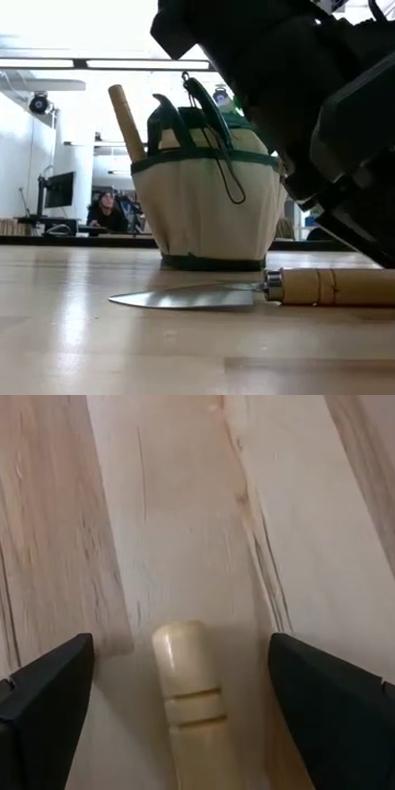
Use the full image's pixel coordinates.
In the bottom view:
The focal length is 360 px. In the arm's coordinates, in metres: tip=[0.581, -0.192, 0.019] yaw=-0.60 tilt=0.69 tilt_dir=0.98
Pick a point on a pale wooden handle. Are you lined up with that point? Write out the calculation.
Pale wooden handle: pixel (188, 708)
Going straight down, the gripper lands at: (181, 657)
Gap right in the picture ≈ 0.000 m
Gap up in the picture ≈ -0.016 m
Picture right, in the arm's axes = (cos(yaw), sin(yaw)) = (cos(-0.60), sin(-0.60)) = (0.825, -0.565)
Picture up, in the arm's axes = (-sin(yaw), cos(yaw)) = (0.565, 0.825)
Move = gap right · picture right + gap up · picture up = 0.000 · (0.825, -0.565) + (-0.016) · (0.565, 0.825) = (-0.009, -0.013) m
Target = tip + move = (0.581, -0.192) + (-0.009, -0.013) = (0.572, -0.205) m
Length of the move = √((-0.009)² + (-0.013)²) = 0.016 m
Lined up (within 0.02 m)? 0.016 < 0.02, so yes
